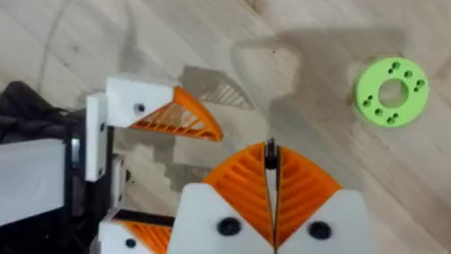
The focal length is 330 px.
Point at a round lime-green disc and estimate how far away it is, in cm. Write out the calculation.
Position in the image: (392, 68)
Edges: (367, 117), (418, 66)
Apparent span = √((418 − 367)² + (117 − 66)²) = 72 px
Real span ≈ 8.6 cm
Depth = focal length × real span ÷ apparent span = 330 × 8.6 ÷ 72 = 39.4 cm
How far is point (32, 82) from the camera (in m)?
0.45
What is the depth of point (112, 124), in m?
0.27
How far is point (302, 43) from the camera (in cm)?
42.0
